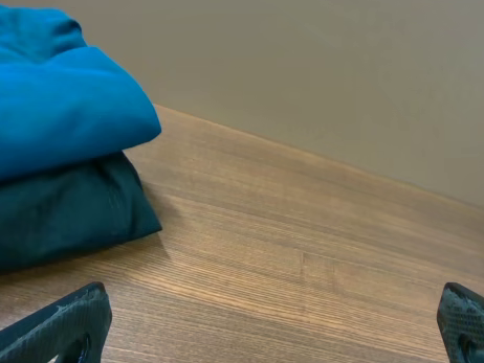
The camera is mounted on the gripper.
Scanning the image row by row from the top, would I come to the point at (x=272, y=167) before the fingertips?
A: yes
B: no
A: yes

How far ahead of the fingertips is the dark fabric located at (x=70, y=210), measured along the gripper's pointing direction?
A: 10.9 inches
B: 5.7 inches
B: 5.7 inches

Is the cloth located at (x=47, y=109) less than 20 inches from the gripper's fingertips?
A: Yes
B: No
A: Yes

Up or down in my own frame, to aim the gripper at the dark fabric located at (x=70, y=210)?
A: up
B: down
B: down

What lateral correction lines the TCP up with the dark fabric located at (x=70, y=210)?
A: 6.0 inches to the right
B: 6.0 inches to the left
B: 6.0 inches to the left

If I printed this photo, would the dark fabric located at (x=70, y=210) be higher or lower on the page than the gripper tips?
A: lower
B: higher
B: higher

